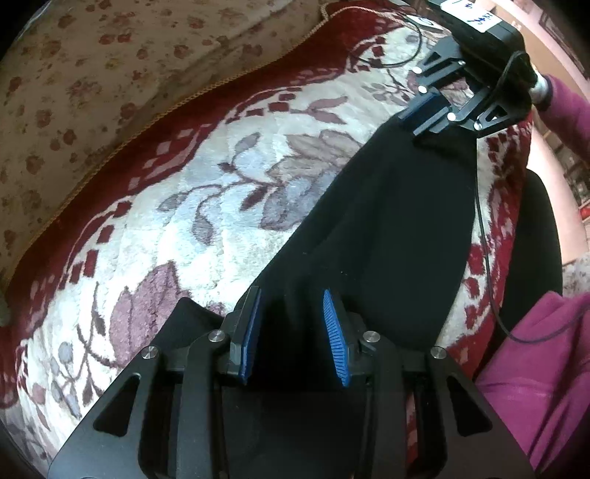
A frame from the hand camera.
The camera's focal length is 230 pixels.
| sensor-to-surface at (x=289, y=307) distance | 13 centimetres |
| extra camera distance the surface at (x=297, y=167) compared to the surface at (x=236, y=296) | 4 centimetres |
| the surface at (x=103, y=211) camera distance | 19 centimetres |
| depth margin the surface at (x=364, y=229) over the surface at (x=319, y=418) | 5 centimetres |
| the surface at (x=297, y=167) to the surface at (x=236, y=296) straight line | 12 centimetres |
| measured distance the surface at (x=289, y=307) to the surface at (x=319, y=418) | 7 centimetres |
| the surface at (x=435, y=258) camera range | 15 centimetres |
